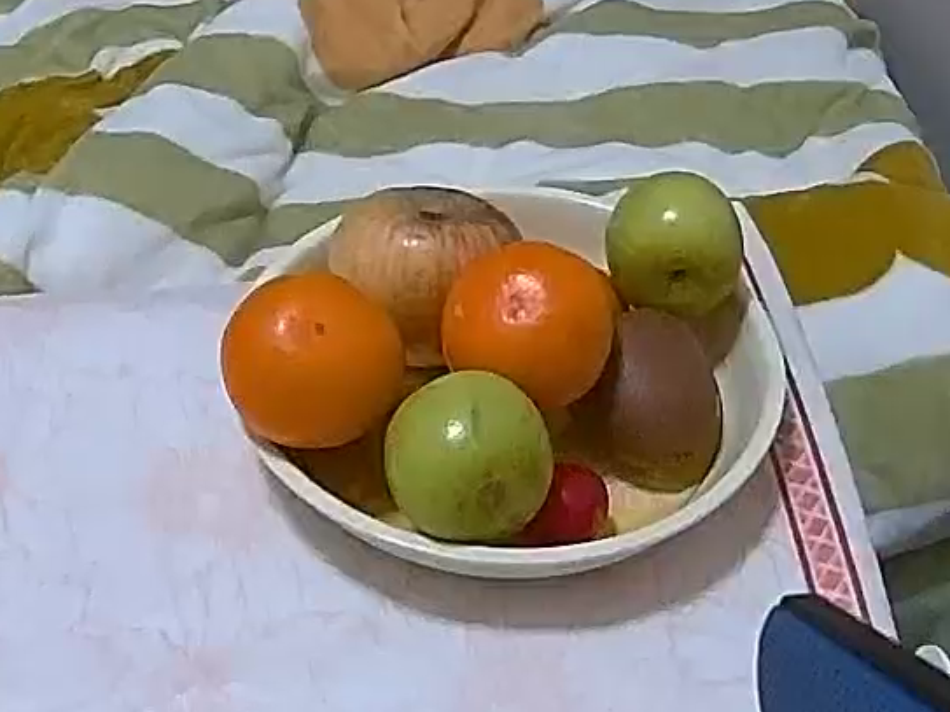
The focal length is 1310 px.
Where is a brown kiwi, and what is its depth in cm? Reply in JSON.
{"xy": [649, 417], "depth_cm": 44.2}
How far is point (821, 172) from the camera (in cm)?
89.3
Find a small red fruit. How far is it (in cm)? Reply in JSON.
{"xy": [572, 513], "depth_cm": 41.9}
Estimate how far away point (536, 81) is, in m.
1.03
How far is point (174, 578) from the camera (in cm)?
43.8
